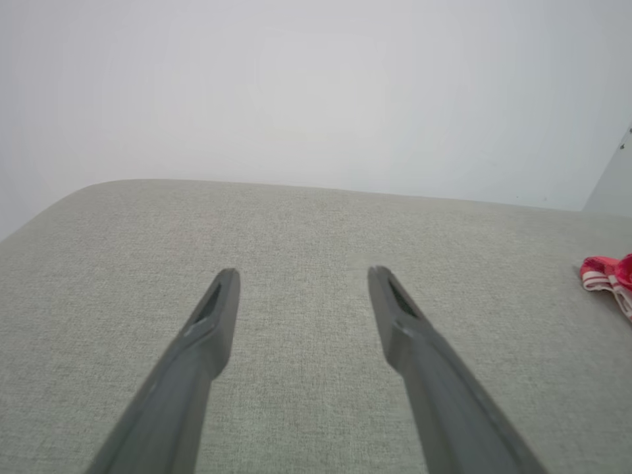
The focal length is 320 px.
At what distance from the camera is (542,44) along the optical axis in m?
0.510

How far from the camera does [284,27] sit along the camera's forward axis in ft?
1.559

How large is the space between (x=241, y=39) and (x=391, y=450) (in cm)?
55.0

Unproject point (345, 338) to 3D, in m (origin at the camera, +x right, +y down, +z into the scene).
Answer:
(0.021, 0.073, 0.237)

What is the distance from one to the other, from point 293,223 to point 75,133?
0.489 m

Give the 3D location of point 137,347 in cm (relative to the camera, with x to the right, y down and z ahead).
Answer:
(-12.2, 7.6, 21.8)

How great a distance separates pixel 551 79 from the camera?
55.0 cm

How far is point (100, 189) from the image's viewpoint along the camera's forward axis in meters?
0.414

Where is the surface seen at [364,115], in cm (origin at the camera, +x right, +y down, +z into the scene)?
(8.5, -21.6, 57.0)

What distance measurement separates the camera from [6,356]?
0.665 ft

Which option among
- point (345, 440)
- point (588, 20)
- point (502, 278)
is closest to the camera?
point (345, 440)

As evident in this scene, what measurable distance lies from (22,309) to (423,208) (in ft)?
1.331

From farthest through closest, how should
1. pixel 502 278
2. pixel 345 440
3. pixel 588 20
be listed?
pixel 588 20 > pixel 502 278 > pixel 345 440

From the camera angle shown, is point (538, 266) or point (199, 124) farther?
point (199, 124)

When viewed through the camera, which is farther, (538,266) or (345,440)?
(538,266)

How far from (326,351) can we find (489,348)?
117 millimetres

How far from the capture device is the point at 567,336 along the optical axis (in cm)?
25.0

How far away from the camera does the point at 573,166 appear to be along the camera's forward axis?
0.653 metres

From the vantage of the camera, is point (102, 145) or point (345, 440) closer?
point (345, 440)

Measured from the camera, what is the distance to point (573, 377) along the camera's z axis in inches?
8.85

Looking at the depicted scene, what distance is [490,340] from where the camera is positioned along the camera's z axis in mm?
242

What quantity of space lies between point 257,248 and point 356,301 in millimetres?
112

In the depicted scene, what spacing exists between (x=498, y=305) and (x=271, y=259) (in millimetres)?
196
